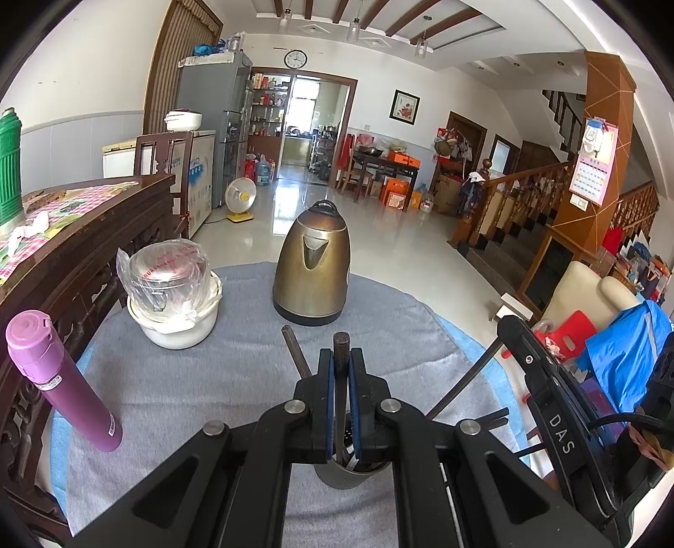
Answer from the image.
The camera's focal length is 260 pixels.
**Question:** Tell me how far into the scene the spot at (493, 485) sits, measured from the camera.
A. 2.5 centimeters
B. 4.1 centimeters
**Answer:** B

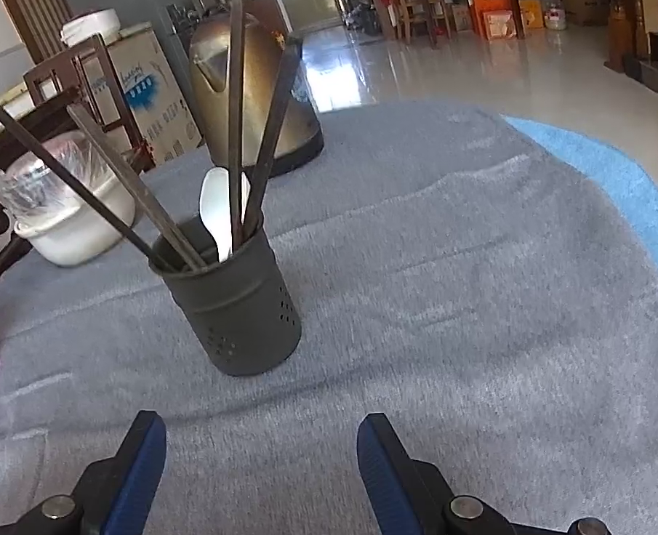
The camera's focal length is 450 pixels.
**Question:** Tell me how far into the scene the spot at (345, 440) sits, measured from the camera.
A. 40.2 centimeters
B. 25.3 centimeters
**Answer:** B

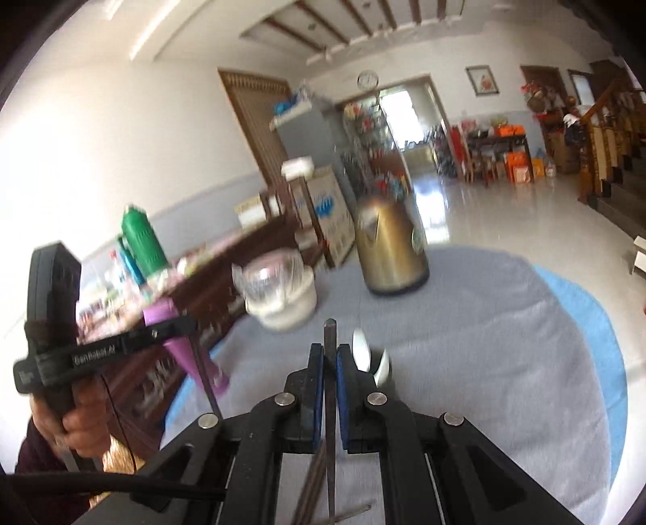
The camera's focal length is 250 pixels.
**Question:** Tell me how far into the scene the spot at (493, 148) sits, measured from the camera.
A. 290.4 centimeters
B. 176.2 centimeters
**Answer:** A

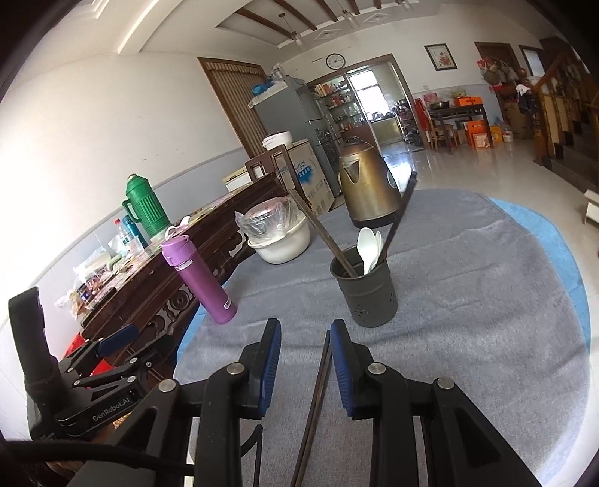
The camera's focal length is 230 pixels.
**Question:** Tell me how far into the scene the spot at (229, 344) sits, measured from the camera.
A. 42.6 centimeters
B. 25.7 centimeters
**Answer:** A

